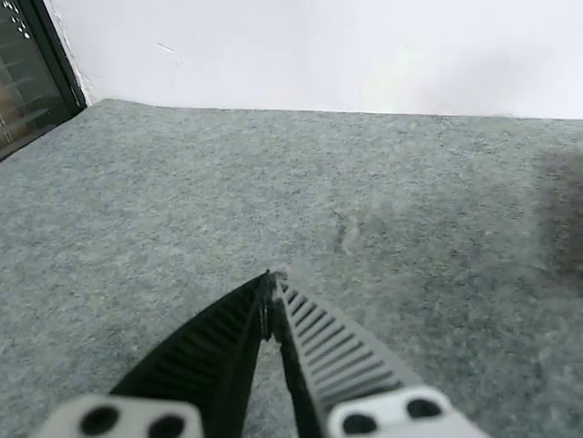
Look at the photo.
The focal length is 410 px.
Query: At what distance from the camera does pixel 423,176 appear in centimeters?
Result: The depth is 34.7 cm.
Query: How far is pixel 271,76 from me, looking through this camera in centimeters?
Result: Pixel 271,76 sits about 45.7 cm away.
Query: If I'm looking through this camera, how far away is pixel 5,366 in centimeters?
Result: Approximately 23.9 cm.
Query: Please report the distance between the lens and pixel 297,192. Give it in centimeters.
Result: 34.7 cm from the camera.
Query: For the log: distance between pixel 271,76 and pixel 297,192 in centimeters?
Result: About 17.8 cm.
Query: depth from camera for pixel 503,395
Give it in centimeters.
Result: 19.8 cm.
